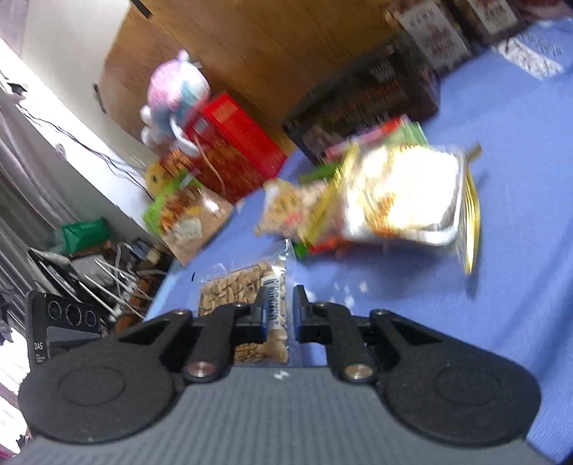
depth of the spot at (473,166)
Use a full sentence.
The camera sees the spot at (473,166) at a depth of 14.9 cm.
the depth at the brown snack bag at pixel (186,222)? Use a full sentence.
Looking through the camera, the brown snack bag at pixel (186,222) is about 52.2 cm away.
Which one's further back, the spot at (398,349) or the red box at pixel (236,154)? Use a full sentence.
Measured from the camera, the farther of the spot at (398,349) and the red box at pixel (236,154) is the red box at pixel (236,154).
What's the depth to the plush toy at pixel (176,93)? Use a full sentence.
From the viewpoint of this photo, the plush toy at pixel (176,93) is 39.9 cm away.
